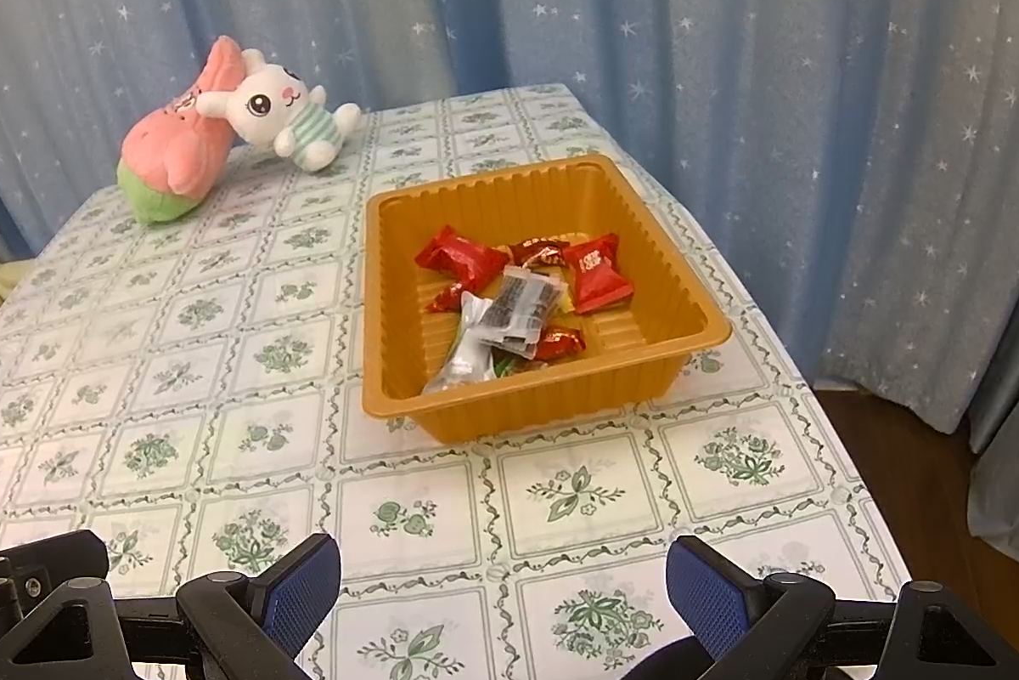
Estimate the orange tray @ column 516, row 209's real width, not how big it looks in the image. I need it in centimetres. Leave out the unit.
21.3
Depth-wise, which is further back, the orange tray @ column 516, row 209 or the red snack packet @ column 597, row 286?
orange tray
Distance, the red snack packet @ column 597, row 286 to the orange tray @ column 516, row 209, in centimetres? Leave out the unit.
12.3
